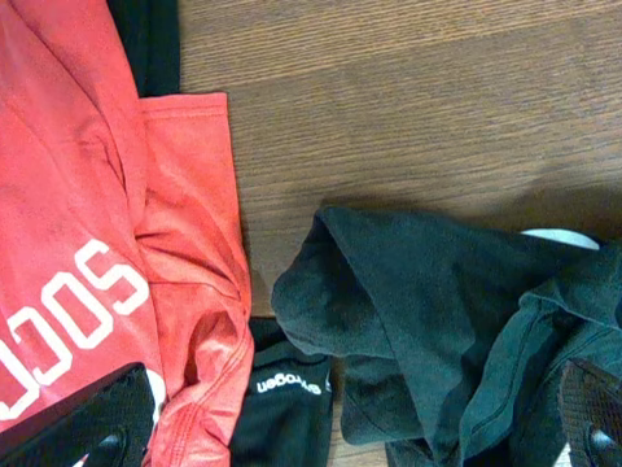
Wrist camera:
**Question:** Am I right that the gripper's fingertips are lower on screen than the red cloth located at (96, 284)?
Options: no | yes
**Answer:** yes

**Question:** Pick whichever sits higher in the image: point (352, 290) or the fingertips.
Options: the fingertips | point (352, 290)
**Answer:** point (352, 290)

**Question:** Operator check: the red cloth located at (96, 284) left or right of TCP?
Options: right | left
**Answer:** left

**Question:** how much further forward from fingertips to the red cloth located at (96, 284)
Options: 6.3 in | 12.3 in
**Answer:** 6.3 in

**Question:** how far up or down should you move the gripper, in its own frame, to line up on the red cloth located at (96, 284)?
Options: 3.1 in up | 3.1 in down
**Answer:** 3.1 in down

